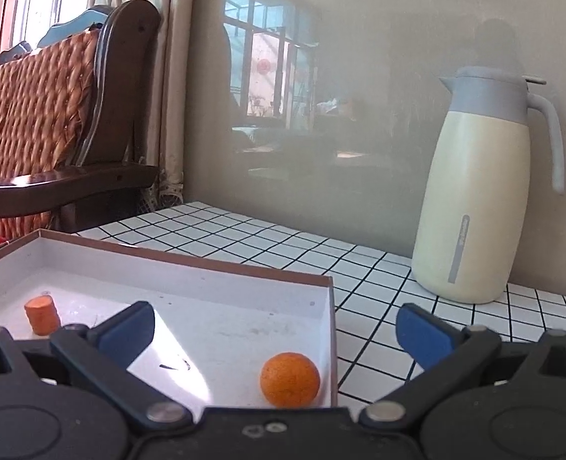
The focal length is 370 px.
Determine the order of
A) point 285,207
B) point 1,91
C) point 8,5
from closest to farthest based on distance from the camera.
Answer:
point 285,207, point 1,91, point 8,5

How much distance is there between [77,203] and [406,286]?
0.54 m

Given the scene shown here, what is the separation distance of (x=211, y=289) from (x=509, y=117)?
368 mm

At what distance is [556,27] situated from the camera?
366mm

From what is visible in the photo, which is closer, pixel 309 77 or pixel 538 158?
pixel 538 158

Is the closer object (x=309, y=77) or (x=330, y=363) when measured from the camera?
(x=330, y=363)

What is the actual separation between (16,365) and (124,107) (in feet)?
2.26

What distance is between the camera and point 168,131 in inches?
27.77

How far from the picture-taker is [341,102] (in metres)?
0.57

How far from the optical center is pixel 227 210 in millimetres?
680

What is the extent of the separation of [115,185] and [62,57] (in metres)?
0.35

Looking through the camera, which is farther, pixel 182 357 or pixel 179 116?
pixel 179 116

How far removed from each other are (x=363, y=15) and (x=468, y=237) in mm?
380

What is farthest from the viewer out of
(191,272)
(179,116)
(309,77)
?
(179,116)

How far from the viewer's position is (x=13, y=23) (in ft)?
4.51

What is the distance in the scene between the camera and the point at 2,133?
80.1 centimetres

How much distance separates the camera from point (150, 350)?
278 mm

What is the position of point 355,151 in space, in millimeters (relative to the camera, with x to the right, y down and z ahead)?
(114, -124, 574)

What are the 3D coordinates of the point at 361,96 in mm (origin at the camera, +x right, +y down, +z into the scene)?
(123, -207, 548)

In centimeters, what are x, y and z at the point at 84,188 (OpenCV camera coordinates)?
(-32.8, -6.7, 55.4)

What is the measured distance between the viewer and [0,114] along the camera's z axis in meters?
0.84

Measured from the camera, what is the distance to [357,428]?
0.179 ft

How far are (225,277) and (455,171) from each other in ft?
0.89
